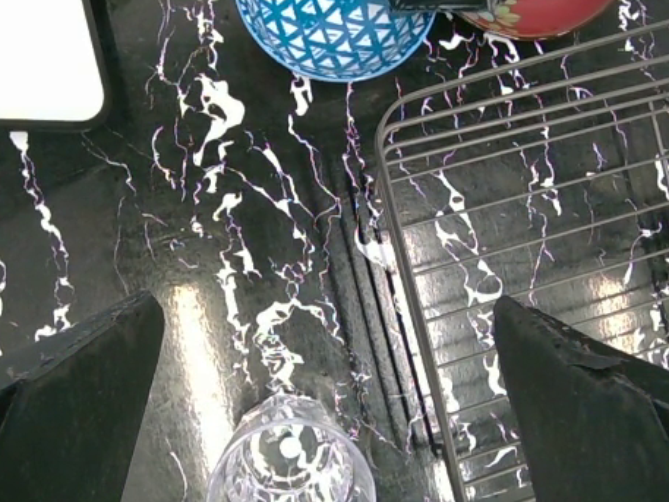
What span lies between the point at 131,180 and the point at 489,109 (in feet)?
0.792

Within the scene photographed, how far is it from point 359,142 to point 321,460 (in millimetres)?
208

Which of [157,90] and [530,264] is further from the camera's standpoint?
[530,264]

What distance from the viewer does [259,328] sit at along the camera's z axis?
1.208ft

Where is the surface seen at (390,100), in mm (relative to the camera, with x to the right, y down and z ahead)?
(37, -101, 377)

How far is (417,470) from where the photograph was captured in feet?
1.246

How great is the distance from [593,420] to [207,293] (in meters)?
0.297

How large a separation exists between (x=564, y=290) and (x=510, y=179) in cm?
8.5

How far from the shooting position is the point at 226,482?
31.6 cm

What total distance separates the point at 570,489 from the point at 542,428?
0.049ft

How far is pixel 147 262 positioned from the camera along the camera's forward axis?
0.361 meters

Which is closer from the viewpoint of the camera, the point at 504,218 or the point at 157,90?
the point at 157,90

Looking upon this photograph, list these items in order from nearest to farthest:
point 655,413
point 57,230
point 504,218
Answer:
point 655,413 < point 57,230 < point 504,218

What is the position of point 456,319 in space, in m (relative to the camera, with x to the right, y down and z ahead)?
(0.081, 0.046, 0.382)

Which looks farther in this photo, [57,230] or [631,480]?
[57,230]

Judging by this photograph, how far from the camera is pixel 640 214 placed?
1.299 ft

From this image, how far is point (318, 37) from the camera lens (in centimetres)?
34.7

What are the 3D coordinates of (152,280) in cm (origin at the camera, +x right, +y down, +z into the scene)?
(-11.4, 1.8, 36.1)

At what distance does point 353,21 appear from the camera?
348 millimetres

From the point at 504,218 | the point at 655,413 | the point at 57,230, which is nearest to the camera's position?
the point at 655,413

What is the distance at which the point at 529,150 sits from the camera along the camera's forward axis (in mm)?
387

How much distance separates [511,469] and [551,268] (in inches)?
5.41

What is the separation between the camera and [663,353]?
39.8cm
